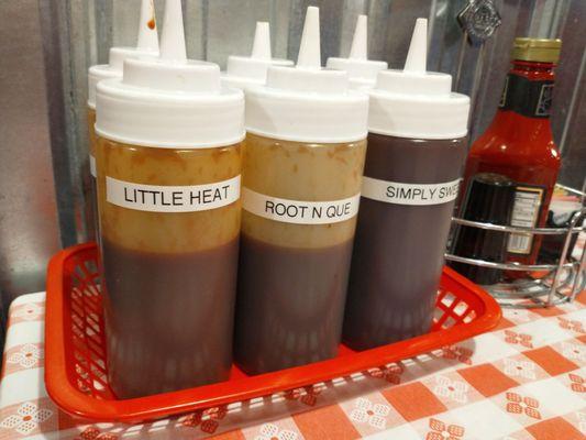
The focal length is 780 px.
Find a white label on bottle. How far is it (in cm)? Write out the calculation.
Pixel: (172, 196)
Opposite edges: (107, 196), (239, 196)
Size in the image = 239 − 107 = 132 px
Physical size ≈ 6.8 cm
Distance from the camera = focal length × physical size ÷ size in the image = 780 × 6.8 ÷ 132 = 40.2 cm
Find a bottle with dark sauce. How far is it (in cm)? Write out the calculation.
Pixel: (297, 209)
Opposite edges: (284, 367), (317, 11)
Size in the image = √((317 − 284)² + (367 − 11)²) = 358 px
Physical size ≈ 20.4 cm
Distance from the camera = focal length × physical size ÷ size in the image = 780 × 20.4 ÷ 358 = 44.4 cm
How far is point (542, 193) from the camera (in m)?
0.605
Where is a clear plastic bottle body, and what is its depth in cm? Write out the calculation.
Pixel: (167, 272)
Opposite edges: (167, 149), (167, 391)
Size in the image = 391 − 149 = 242 px
Physical size ≈ 13.1 cm
Distance from the camera = focal length × physical size ÷ size in the image = 780 × 13.1 ÷ 242 = 42.2 cm
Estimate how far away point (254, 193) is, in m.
0.442
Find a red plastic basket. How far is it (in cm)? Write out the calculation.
Pixel: (91, 362)
Opposite edges: (45, 352), (497, 322)
Size in the image = √((497 − 45)² + (352 − 322)²) = 453 px
Physical size ≈ 28.2 cm
Distance from the camera = focal length × physical size ÷ size in the image = 780 × 28.2 ÷ 453 = 48.6 cm
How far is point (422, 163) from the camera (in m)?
0.469
